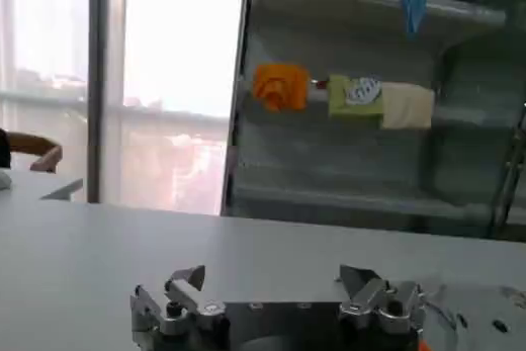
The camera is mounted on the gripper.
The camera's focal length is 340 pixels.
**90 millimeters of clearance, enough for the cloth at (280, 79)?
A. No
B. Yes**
A

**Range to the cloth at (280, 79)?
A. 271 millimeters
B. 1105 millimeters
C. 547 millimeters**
B

